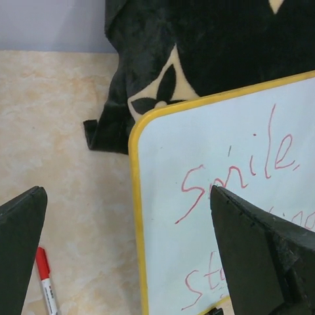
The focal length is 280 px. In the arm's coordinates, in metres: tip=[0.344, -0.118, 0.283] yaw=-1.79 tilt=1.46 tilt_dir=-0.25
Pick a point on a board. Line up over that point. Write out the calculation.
Board: pixel (251, 125)
Spot straight below the gripper: (87, 285)
Error right in the picture ≈ 0.129 m
Error up in the picture ≈ 0.106 m
Picture right, in the arm's axes = (cos(yaw), sin(yaw)) = (cos(-1.79), sin(-1.79)) = (-0.217, -0.976)
Picture up, in the arm's axes = (-sin(yaw), cos(yaw)) = (0.976, -0.217)
Move = error right × picture right + error up × picture up = 0.129 × (-0.217, -0.976) + 0.106 × (0.976, -0.217) = (0.075, -0.149) m
New position = tip + move = (0.344, -0.118) + (0.075, -0.149) = (0.419, -0.267) m
Length of the move = √(0.075² + (-0.149)²) = 0.167 m
Lined up before moving (within 0.02 m)? 0.167 ≥ 0.02, so no
